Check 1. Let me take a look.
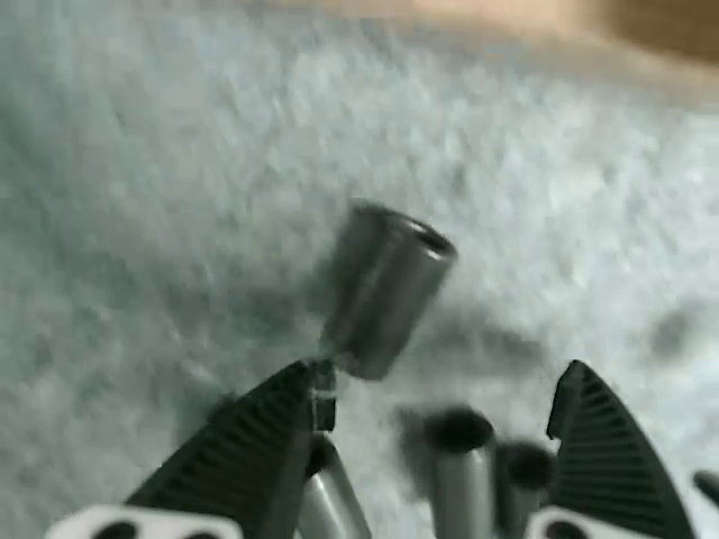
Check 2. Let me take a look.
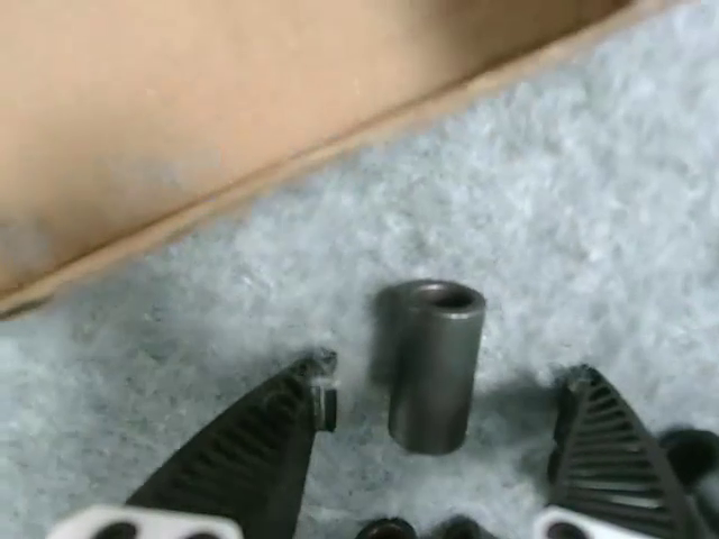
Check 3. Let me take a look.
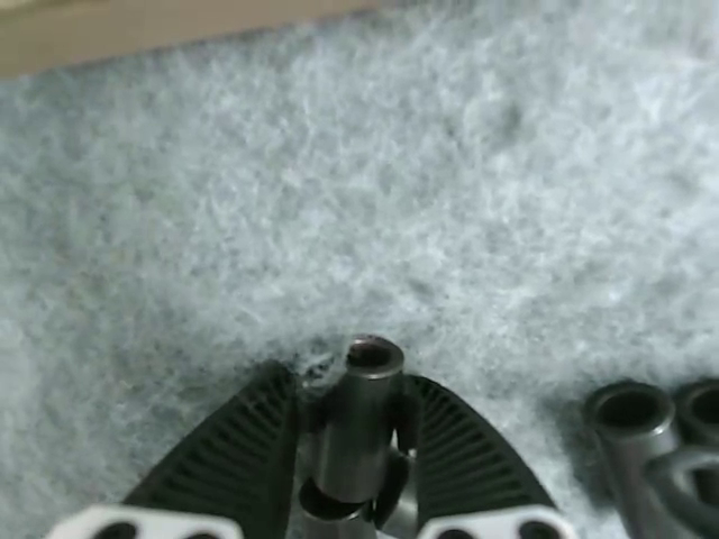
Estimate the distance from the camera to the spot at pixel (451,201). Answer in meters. 0.091
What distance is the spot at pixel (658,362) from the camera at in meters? 0.099
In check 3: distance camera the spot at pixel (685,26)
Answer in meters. 0.078
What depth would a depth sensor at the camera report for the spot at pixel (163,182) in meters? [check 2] 0.106
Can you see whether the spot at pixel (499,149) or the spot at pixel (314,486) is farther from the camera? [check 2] spot at pixel (314,486)
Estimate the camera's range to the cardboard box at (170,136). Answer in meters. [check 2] 0.102
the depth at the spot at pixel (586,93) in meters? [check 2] 0.090
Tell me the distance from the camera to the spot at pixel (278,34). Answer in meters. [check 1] 0.099
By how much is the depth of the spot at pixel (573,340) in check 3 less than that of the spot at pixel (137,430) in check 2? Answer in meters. 0.035
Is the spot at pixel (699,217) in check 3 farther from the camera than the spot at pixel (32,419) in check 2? No
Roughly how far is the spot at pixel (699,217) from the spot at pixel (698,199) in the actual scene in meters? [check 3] 0.003
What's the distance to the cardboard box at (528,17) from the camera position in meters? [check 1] 0.097
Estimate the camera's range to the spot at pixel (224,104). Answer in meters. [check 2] 0.098
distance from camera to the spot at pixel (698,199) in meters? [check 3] 0.087
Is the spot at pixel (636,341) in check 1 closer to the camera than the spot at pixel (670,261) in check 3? No
